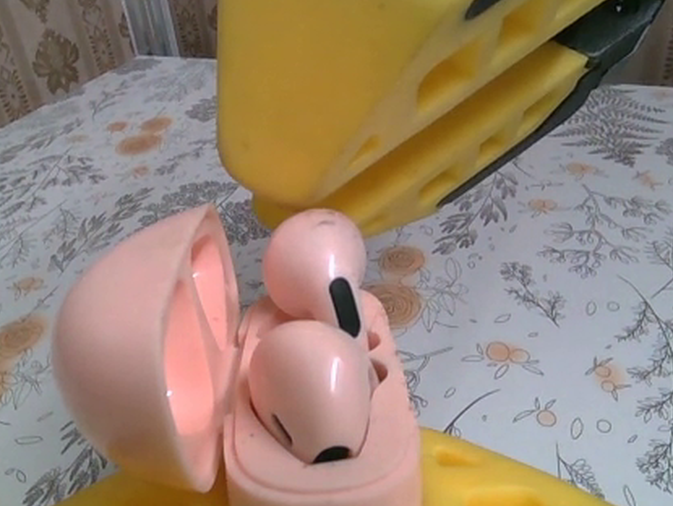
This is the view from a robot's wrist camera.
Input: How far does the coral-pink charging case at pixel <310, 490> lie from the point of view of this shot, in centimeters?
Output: It's about 5.7 centimeters away.
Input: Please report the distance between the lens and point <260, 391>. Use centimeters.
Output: Depth: 6.6 centimeters.
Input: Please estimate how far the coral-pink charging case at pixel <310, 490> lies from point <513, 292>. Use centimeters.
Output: 30.0 centimeters
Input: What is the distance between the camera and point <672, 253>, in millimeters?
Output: Estimated at 358 millimeters.
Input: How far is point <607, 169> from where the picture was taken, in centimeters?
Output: It's 43.8 centimeters away.
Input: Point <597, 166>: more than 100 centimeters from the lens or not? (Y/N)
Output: N
